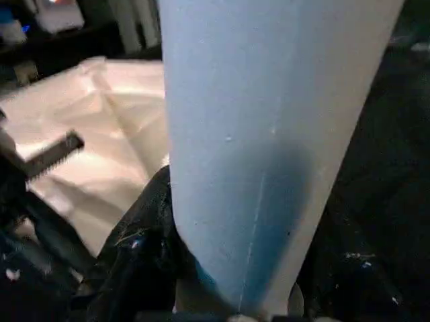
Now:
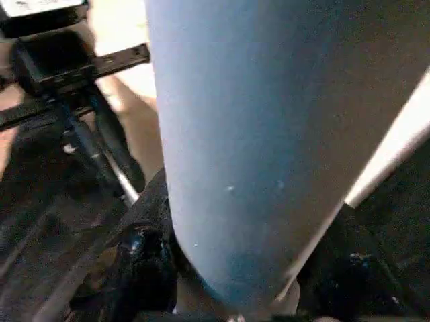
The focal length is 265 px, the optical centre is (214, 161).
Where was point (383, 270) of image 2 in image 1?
on the gripper
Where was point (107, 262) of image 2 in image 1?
on the gripper
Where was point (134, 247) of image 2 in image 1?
on the gripper
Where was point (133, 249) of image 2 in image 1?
on the gripper
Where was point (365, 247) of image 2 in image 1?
on the gripper
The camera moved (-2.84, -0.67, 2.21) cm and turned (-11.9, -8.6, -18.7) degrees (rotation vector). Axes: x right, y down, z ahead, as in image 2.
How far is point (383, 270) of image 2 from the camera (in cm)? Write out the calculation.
Same point in image 1: it moves with the camera, so can't triangulate
Depth ≈ 6.1 cm
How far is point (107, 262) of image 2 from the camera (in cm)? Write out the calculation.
Same point in image 1: it moves with the camera, so can't triangulate
Depth ≈ 6.0 cm
